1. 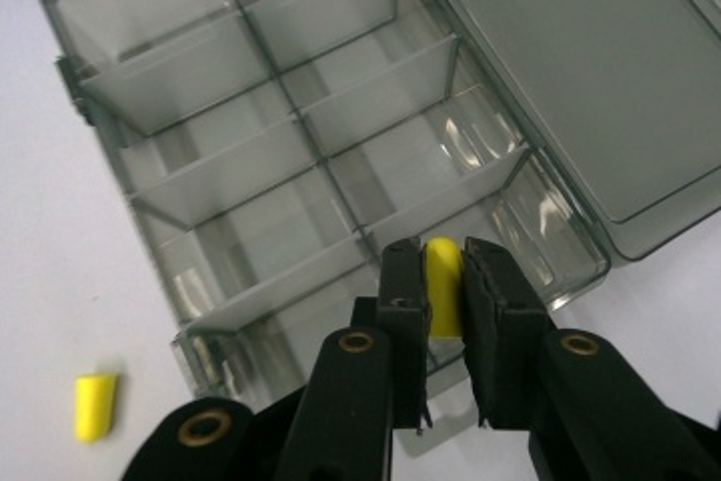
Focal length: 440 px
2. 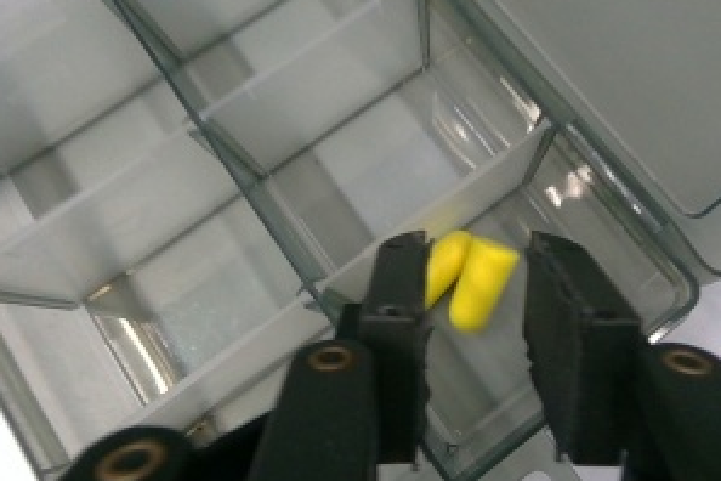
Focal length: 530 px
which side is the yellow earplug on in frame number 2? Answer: right
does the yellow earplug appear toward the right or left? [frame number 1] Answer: left
